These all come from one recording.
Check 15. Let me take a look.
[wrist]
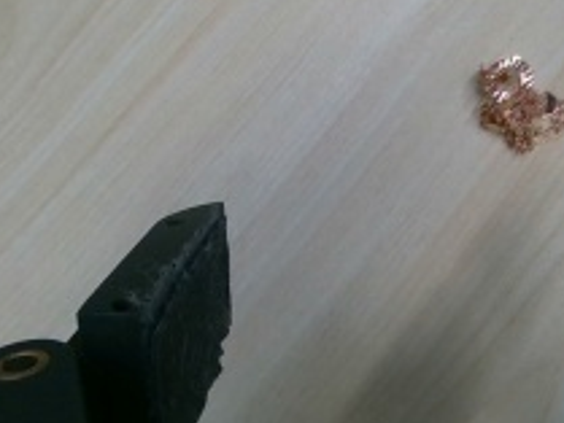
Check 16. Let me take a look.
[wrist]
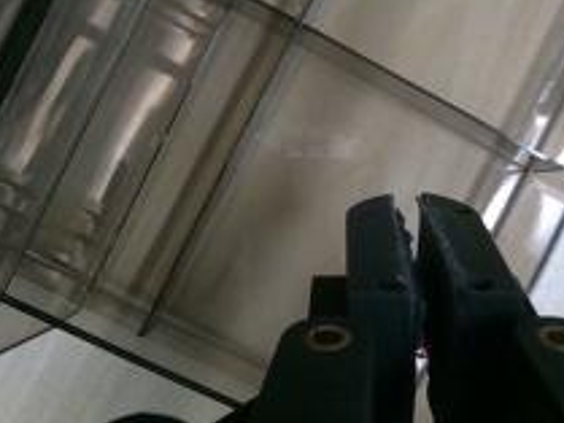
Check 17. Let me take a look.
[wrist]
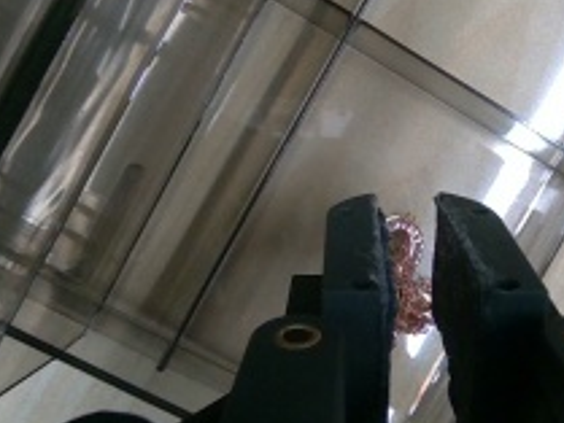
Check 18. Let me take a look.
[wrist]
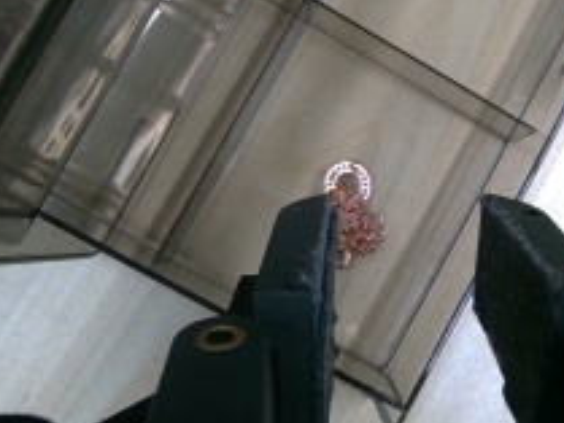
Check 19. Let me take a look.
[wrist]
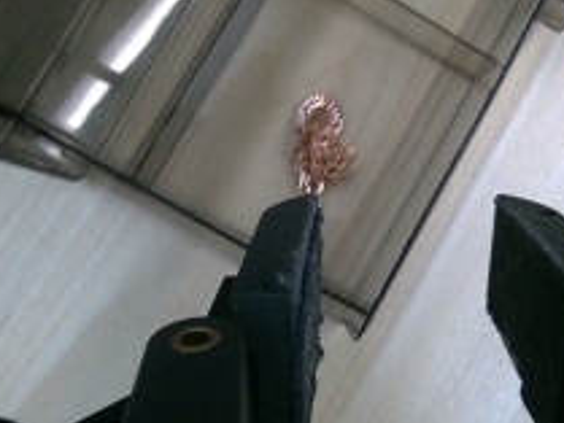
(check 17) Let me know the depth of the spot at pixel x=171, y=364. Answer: approx. 13.0 centimetres
